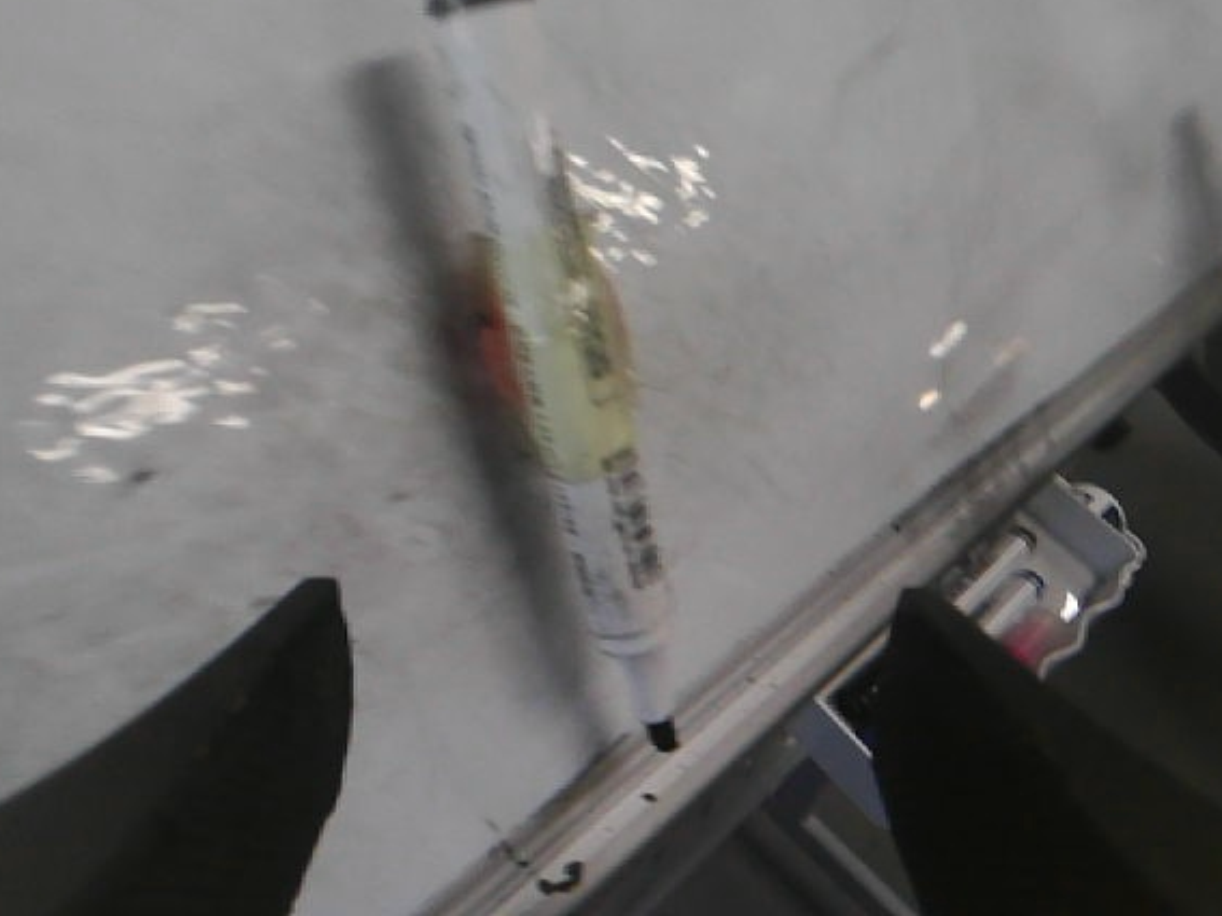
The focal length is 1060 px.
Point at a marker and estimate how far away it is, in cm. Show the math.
Location: (567, 339)
Edge pixels: (513, 362), (624, 333)
Size in the image = √((624 − 513)² + (362 − 333)²) = 115 px
Actual size ≈ 1.9 cm
Depth = focal length × actual size / size in the image = 1060 × 1.9 / 115 = 17.5 cm
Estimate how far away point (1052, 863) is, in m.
0.077
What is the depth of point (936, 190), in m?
0.281
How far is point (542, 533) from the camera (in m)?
0.188
